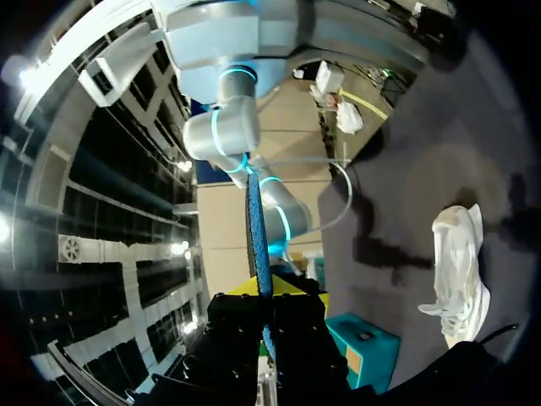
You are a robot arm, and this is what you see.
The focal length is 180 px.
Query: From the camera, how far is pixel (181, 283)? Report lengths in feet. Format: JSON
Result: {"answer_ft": 21.6}
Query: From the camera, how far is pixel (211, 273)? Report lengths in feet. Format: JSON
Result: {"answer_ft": 7.1}
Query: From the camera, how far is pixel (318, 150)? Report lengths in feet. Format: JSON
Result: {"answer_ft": 8.0}
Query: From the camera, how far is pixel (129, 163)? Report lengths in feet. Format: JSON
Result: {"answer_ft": 13.8}
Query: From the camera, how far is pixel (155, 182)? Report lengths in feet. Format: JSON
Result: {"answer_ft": 18.1}
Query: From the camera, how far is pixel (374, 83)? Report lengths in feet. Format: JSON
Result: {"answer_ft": 2.6}
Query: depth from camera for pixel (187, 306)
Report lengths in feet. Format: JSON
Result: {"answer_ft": 22.4}
